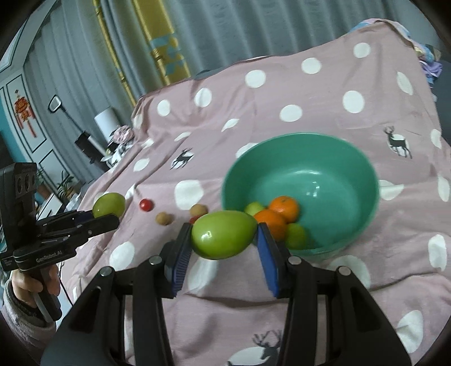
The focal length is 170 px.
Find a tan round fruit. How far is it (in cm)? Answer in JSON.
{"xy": [198, 210], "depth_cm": 29.4}
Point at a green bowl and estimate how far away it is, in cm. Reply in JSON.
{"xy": [331, 178], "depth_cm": 25.1}
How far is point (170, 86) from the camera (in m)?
0.61
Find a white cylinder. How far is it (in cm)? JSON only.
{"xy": [107, 121], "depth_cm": 101.6}
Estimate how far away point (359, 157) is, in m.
0.18
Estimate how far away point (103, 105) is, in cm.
108.5
